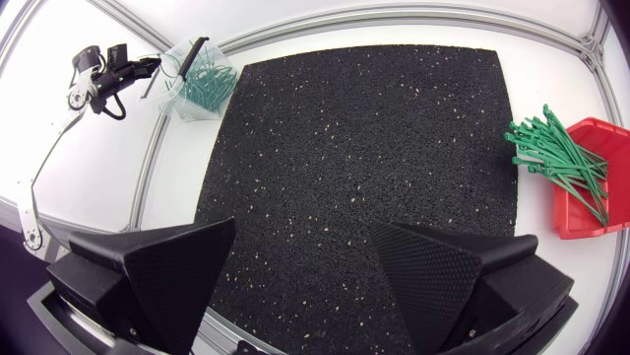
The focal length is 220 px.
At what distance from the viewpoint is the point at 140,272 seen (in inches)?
1.55

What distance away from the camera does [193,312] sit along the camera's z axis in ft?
0.197

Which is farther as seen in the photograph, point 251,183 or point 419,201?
point 251,183

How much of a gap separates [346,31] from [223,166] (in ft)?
1.369

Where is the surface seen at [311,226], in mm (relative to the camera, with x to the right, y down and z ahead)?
(9, 92, 337)

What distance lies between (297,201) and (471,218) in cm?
26.7

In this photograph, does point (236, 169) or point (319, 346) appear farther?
point (236, 169)

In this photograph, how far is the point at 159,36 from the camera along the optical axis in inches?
23.00

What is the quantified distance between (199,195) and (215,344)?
0.339m

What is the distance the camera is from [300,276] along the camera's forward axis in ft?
1.046

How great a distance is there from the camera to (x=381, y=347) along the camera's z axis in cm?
22.9

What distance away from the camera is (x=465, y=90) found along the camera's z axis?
282 millimetres

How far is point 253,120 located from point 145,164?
1.614 ft

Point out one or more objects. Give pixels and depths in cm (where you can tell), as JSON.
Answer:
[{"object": "bin", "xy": [197, 84], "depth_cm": 47.7}, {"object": "red box", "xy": [588, 216]}]

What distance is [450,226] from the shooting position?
0.246 m

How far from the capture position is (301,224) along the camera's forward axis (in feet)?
1.133

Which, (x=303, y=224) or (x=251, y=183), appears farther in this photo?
(x=251, y=183)

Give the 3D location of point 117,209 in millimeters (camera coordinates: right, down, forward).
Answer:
(-657, 151, 566)
